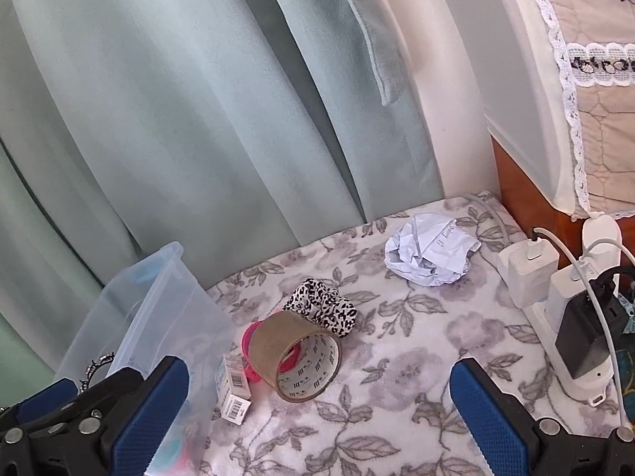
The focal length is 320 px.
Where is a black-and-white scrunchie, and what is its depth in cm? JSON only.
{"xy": [314, 301], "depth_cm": 36.7}
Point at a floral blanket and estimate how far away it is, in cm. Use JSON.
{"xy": [371, 474], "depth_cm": 22.6}
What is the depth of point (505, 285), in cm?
30.0
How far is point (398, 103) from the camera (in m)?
0.36
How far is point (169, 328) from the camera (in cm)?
33.9
